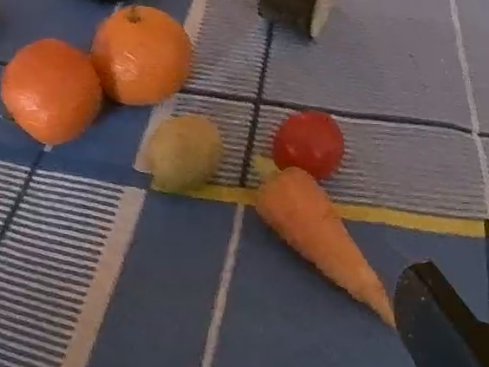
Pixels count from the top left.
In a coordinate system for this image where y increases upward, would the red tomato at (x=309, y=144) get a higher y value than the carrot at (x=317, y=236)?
yes
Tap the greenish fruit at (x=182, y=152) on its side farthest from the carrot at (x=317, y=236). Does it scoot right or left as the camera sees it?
right
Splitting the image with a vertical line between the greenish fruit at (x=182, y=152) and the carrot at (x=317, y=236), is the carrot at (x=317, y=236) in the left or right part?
right
